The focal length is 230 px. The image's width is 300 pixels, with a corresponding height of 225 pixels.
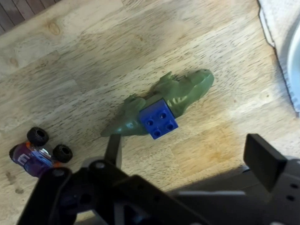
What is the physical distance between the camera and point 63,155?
31.6 cm

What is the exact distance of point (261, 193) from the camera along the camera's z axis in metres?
0.312

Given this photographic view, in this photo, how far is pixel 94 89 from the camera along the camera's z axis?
306 mm

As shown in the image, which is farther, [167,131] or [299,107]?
[299,107]

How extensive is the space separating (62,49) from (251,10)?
237mm

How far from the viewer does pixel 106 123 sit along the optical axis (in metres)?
0.326

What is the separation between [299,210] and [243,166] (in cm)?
31.6

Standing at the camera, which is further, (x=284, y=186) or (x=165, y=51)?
(x=165, y=51)

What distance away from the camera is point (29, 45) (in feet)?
0.913

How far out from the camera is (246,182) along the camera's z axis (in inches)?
12.93

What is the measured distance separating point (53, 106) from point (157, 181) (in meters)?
0.198

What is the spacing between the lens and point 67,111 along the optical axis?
1.029 feet

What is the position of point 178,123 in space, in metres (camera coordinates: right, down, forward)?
(0.042, 0.017, 0.337)

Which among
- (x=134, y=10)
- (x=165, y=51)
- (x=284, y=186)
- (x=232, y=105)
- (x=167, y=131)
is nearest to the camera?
(x=284, y=186)

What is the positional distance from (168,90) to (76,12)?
143mm

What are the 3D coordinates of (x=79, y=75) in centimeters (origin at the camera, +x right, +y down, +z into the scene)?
(-9.2, -4.9, 29.7)

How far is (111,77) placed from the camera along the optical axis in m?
0.302
